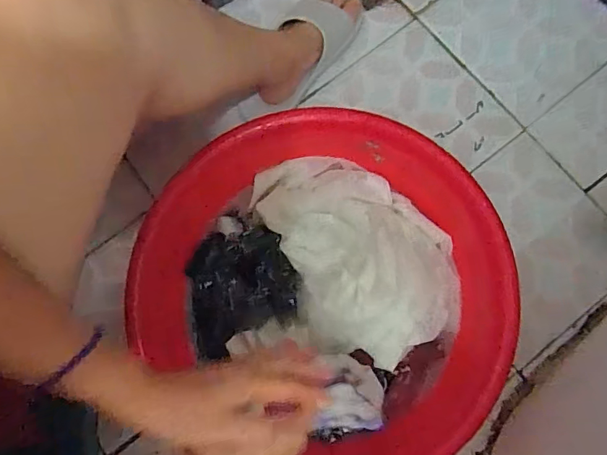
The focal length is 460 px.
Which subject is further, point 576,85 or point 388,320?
point 576,85

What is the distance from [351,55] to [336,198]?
0.907ft

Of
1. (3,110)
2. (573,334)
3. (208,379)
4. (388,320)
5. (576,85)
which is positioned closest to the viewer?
(3,110)

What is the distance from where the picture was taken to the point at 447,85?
0.702m

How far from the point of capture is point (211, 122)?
691mm

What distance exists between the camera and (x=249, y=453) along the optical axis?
1.110 feet

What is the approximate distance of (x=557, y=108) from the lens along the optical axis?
0.688 m

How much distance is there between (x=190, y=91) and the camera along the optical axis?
43.4 cm

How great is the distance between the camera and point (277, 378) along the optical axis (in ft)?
1.221

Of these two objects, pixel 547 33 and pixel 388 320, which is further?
pixel 547 33

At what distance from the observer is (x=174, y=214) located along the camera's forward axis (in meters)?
0.547

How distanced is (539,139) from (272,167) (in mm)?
403

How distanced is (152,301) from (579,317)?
55.6cm

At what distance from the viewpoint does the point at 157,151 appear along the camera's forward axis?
68.3cm

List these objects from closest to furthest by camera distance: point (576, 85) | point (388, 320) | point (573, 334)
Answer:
point (388, 320) < point (573, 334) < point (576, 85)

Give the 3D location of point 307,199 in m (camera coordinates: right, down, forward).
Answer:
(0.005, -0.034, 0.580)

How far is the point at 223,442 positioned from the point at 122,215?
0.428 m

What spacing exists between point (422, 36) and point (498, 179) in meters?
0.256

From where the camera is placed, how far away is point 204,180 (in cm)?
54.7

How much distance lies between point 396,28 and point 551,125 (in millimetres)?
280

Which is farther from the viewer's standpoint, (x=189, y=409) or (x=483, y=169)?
(x=483, y=169)

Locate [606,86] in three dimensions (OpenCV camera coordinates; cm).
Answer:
(46.0, -21.4, 69.4)

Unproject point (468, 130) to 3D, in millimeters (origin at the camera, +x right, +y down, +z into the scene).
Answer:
(246, -144, 686)
